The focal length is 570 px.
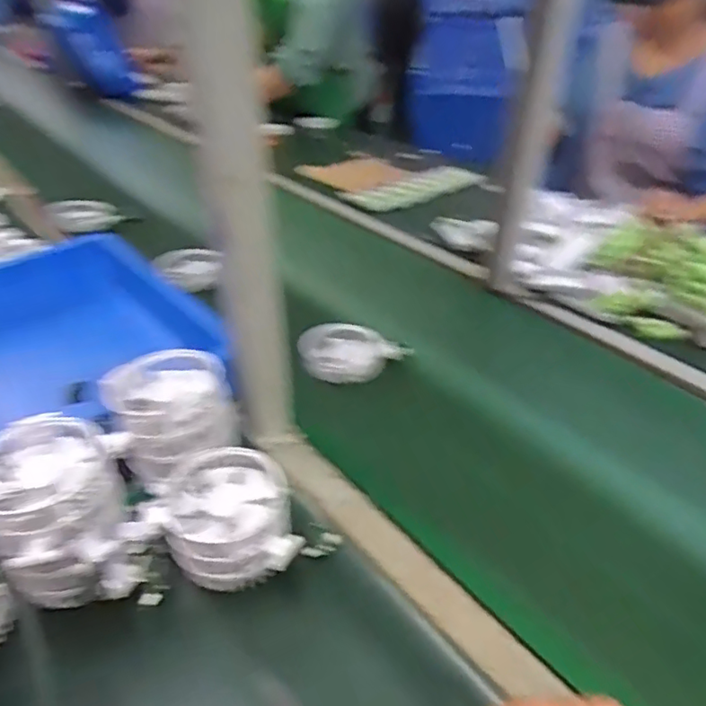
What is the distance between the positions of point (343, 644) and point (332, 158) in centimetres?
124.1

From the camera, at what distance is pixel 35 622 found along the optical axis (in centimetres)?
43.6

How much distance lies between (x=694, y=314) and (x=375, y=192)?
25.12 inches

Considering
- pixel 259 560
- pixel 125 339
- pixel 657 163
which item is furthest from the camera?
pixel 657 163

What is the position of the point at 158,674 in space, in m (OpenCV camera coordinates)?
(-0.141, 0.233, 0.413)

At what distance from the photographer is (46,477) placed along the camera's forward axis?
0.435 m

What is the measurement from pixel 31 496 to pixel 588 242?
83.1 centimetres

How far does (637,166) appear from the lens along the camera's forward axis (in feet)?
3.938

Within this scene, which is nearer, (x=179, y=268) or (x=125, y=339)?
(x=125, y=339)

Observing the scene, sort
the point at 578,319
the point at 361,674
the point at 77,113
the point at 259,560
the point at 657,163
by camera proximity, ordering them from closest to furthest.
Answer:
the point at 361,674 → the point at 259,560 → the point at 578,319 → the point at 657,163 → the point at 77,113

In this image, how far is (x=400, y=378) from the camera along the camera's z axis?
2.257 ft

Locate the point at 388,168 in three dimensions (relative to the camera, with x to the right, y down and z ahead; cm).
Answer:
(9.1, -47.1, 145.3)

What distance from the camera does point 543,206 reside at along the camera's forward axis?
3.107ft

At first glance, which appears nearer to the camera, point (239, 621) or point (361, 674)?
point (361, 674)

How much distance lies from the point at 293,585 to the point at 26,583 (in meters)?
0.200

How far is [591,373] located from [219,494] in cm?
49.1

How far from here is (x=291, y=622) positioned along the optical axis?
1.452 feet

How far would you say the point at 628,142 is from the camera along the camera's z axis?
1187 mm

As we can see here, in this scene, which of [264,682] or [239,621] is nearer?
[264,682]

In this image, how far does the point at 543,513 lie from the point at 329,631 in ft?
0.880

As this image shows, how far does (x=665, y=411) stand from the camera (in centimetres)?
66.0

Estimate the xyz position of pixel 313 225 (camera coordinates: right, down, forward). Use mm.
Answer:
(-64, -207, 928)

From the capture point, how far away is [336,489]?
0.556 meters
